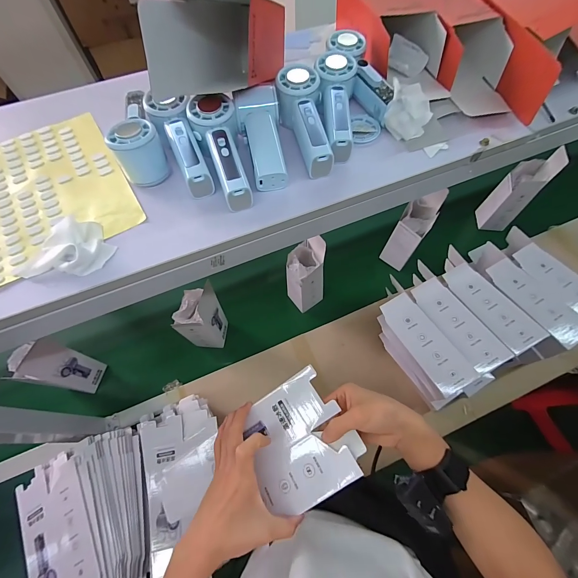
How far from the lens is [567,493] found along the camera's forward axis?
1020 mm

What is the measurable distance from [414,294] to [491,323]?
14.1 centimetres

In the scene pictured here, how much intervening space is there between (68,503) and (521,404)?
157.9cm

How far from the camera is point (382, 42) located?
0.41m

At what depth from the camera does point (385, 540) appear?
0.39 meters

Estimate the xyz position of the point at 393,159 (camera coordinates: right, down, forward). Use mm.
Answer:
(142, -176, 405)

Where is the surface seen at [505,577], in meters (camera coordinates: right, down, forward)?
(0.232, 0.309, 0.320)

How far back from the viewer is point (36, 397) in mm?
658

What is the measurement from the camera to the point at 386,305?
589 mm

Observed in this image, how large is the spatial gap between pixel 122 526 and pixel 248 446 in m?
0.38

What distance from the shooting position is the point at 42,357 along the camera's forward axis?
56.9cm

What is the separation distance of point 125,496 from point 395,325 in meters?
0.59

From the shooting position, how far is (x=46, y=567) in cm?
50.7

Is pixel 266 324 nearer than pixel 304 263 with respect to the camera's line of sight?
No

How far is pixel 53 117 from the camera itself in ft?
1.70

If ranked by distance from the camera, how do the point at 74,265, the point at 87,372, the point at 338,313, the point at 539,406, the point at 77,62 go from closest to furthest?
the point at 74,265, the point at 87,372, the point at 338,313, the point at 539,406, the point at 77,62

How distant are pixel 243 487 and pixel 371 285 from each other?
0.73 m

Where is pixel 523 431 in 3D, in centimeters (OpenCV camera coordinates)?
(89.8, 54.4, 114.0)

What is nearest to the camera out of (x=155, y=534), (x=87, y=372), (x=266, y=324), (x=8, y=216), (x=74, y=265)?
(x=74, y=265)

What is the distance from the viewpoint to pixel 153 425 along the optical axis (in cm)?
59.9

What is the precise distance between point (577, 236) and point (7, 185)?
1.35m

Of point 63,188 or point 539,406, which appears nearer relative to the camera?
point 63,188

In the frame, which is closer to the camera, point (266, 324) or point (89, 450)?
point (89, 450)
